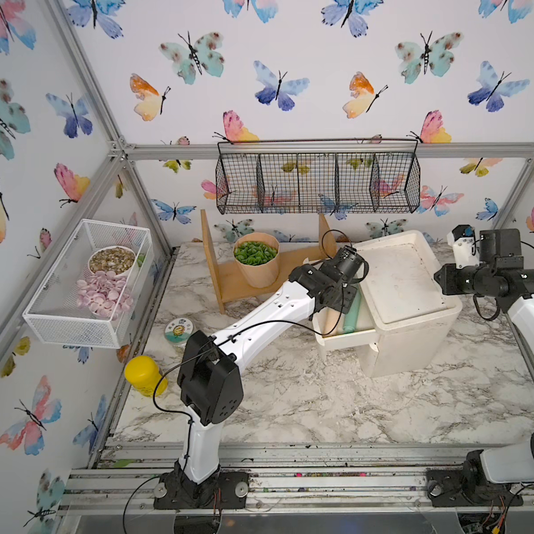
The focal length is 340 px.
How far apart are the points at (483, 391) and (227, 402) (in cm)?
71.7
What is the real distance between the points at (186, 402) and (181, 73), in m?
0.77
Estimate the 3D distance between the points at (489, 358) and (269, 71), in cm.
97.0
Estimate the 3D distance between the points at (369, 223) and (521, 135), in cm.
50.9
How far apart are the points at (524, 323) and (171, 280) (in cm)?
102.9
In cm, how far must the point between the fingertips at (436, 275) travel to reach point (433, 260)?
4.0
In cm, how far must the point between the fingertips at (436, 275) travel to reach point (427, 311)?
10.4
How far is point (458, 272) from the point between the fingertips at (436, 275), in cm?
10.9
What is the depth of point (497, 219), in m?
1.16
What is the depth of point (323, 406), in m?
0.88
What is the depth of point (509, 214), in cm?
111.2
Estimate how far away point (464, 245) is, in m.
0.71
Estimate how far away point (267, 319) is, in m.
0.53
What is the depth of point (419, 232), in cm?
88.3
